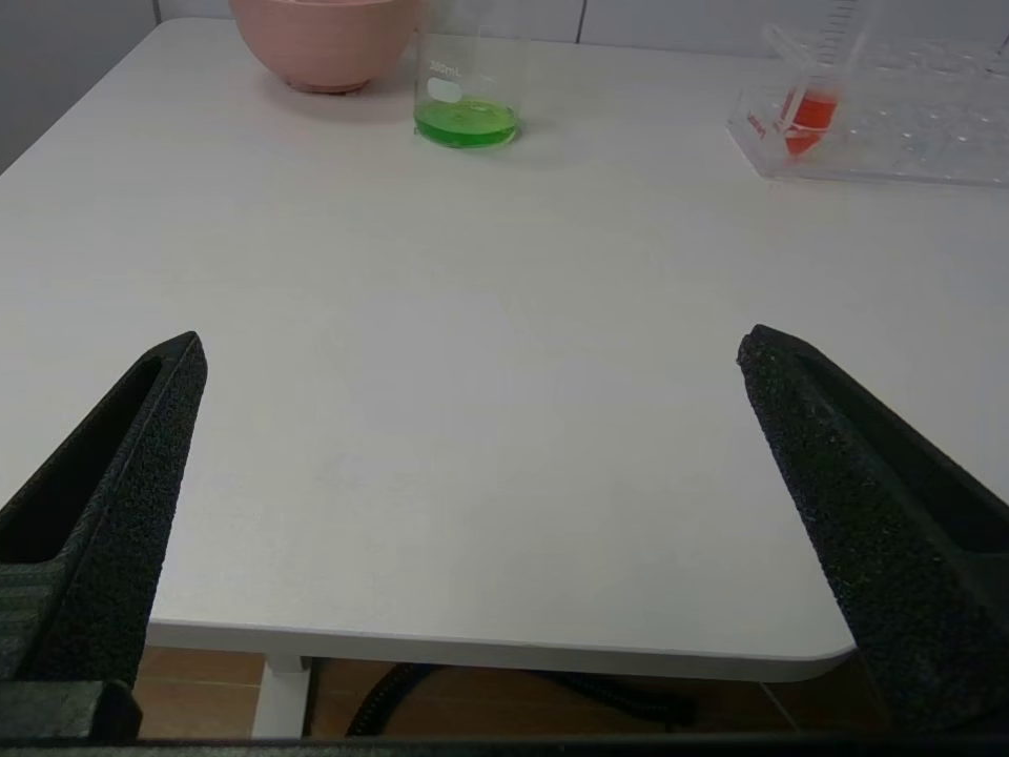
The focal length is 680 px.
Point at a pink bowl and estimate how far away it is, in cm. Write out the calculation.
Pixel: (329, 43)
Endpoints: (248, 46), (405, 46)
Apparent size = 405 - 248 = 157 px
Actual size ≈ 11.5 cm
Distance = focal length · actual size / apparent size = 680 · 11.5 / 157 = 49.8 cm
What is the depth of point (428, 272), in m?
0.360
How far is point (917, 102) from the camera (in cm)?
45.6
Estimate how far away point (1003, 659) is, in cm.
6.5
